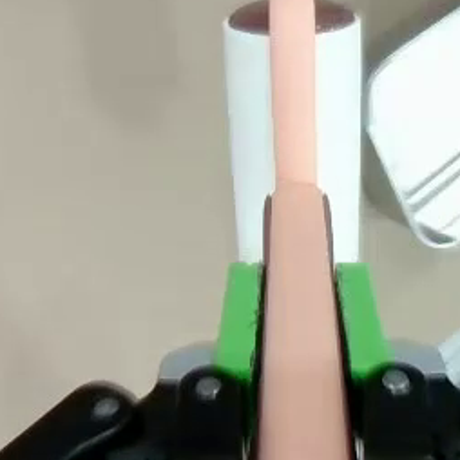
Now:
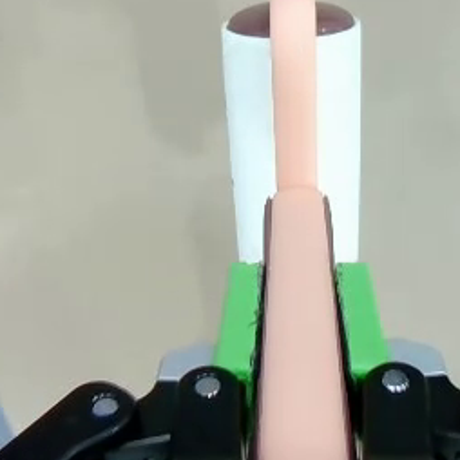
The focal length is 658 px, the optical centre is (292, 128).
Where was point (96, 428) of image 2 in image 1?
on the gripper
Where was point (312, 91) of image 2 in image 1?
moved
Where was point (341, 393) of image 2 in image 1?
on the gripper
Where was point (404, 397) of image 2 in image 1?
on the gripper
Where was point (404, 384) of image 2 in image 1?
on the gripper
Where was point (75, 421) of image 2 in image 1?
on the gripper
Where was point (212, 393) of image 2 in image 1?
on the gripper
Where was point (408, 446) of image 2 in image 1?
on the gripper
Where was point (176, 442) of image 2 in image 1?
on the gripper
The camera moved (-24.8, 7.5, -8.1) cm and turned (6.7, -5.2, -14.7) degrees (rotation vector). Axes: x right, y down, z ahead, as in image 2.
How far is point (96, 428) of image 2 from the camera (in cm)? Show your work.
Match in image 1: it moves with the camera, so can't triangulate
Depth by eye ~ 9.3 cm
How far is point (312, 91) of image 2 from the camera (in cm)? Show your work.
Match in image 1: it moved, so can't triangulate
Depth by eye ~ 16.7 cm
